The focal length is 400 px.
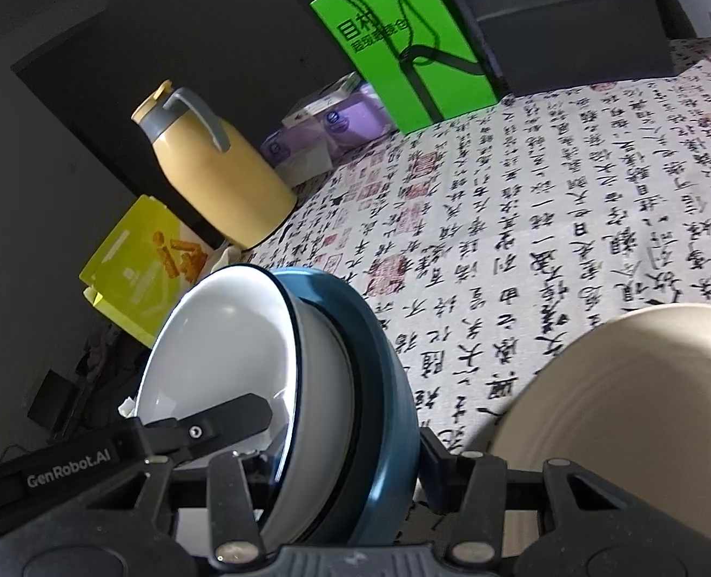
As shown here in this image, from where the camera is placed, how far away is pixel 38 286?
1949mm

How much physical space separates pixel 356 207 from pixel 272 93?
2742 millimetres

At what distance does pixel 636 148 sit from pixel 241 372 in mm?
411

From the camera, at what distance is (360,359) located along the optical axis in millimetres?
122

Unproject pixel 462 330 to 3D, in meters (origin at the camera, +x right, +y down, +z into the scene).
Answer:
(0.083, 0.031, 0.305)

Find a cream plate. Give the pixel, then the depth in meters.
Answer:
(643, 410), 0.171 meters

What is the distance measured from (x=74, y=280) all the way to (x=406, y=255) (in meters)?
2.57

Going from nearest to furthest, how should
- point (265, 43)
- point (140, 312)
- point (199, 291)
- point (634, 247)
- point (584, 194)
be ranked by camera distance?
point (199, 291), point (634, 247), point (584, 194), point (140, 312), point (265, 43)

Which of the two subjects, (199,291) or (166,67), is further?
(166,67)

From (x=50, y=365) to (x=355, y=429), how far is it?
2641 millimetres

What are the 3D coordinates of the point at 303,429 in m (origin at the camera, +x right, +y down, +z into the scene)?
(-0.013, 0.035, 0.096)

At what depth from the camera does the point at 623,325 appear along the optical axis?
0.18 metres

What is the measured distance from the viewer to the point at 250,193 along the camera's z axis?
0.63 metres

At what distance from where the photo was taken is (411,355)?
0.32 meters

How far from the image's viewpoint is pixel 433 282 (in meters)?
0.36

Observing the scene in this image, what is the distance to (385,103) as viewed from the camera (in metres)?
0.61

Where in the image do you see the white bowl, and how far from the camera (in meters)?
(221, 351), 0.167 meters

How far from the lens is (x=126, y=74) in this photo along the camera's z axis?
2.65 m

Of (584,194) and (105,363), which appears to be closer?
(584,194)

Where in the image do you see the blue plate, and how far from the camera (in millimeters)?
(383, 383), 110 millimeters
